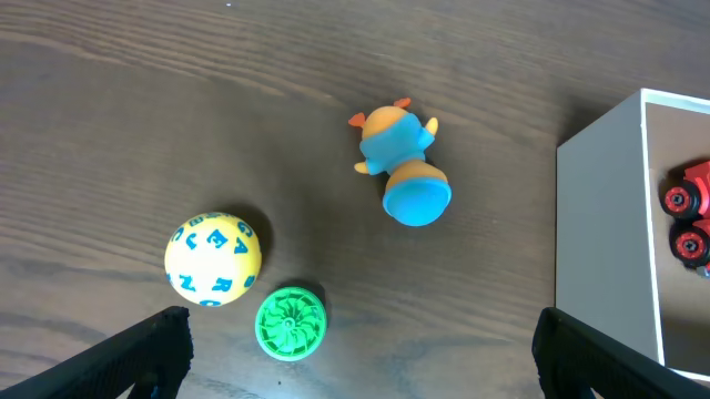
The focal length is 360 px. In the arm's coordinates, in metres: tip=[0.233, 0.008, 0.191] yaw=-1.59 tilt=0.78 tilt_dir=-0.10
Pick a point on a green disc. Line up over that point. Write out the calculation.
Green disc: pixel (292, 323)
Going straight down, the gripper lands at: (335, 321)
Offset right in the image ≈ -0.032 m
Offset up in the image ≈ -0.002 m
Image right, in the arm's axes = (cos(yaw), sin(yaw)) = (cos(-1.59), sin(-1.59)) = (-0.019, -1.000)
Image up, in the arm's axes = (-sin(yaw), cos(yaw)) = (1.000, -0.019)
Move = offset right × image right + offset up × image up = -0.032 × (-0.019, -1.000) + (-0.002) × (1.000, -0.019) = (-0.001, 0.032) m
Target = tip + move = (0.233, 0.008) + (-0.001, 0.032) = (0.232, 0.040) m
Distance to move = √((-0.001)² + 0.032²) = 0.032 m
Already lined up (within 0.02 m)? 0.032 ≥ 0.02, so no
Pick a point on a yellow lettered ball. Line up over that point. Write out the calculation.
Yellow lettered ball: pixel (213, 253)
Going straight down, the gripper lands at: (335, 321)
Offset right in the image ≈ -0.083 m
Offset up in the image ≈ 0.041 m
Image right, in the arm's axes = (cos(yaw), sin(yaw)) = (cos(-1.59), sin(-1.59)) = (-0.019, -1.000)
Image up, in the arm's axes = (-sin(yaw), cos(yaw)) = (1.000, -0.019)
Move = offset right × image right + offset up × image up = -0.083 × (-0.019, -1.000) + 0.041 × (1.000, -0.019) = (0.043, 0.082) m
Target = tip + move = (0.233, 0.008) + (0.043, 0.082) = (0.276, 0.090) m
Distance to move = √(0.043² + 0.082²) = 0.093 m
Already lined up (within 0.02 m)? 0.093 ≥ 0.02, so no
